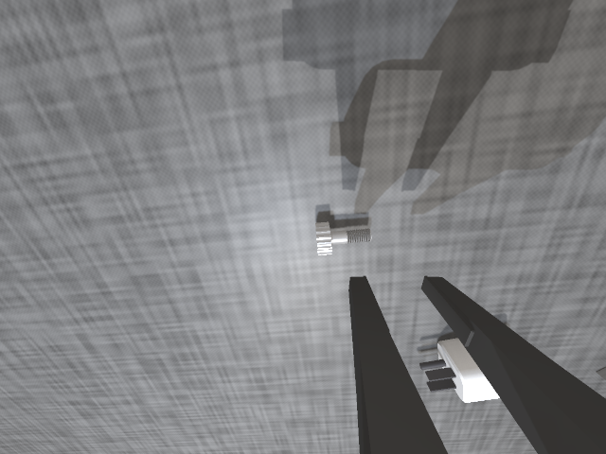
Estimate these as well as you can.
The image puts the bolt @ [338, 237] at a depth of 0.119m.
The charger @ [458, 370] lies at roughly 0.143m from the camera.
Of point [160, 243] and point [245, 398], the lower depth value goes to point [160, 243].
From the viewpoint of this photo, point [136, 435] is 0.238m away.
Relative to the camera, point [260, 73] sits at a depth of 0.100m.
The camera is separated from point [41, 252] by 0.143m.
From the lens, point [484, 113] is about 0.105m away.
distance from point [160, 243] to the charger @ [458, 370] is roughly 0.216m
